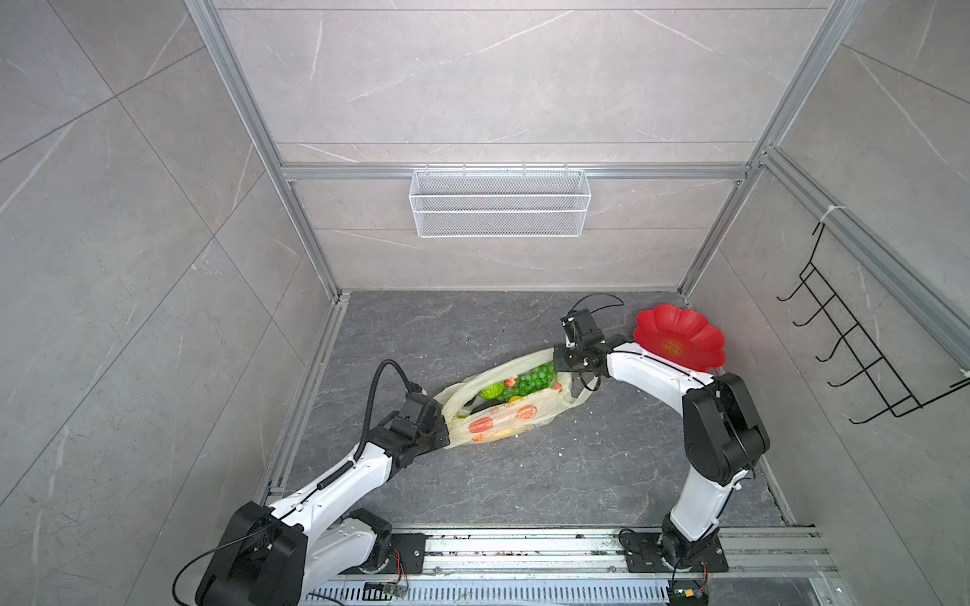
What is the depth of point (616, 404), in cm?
97.3
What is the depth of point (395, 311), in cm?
117.6
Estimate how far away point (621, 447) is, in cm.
89.7
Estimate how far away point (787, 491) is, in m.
0.868
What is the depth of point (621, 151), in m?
0.916
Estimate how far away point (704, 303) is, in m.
1.193
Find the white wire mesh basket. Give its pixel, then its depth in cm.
(455, 208), 90.1 cm
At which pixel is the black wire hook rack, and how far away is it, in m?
(814, 279), 0.774 m
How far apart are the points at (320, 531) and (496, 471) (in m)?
0.456
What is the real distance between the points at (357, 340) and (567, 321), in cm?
65.5
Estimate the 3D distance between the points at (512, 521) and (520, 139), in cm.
87.5
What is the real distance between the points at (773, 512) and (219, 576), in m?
1.011
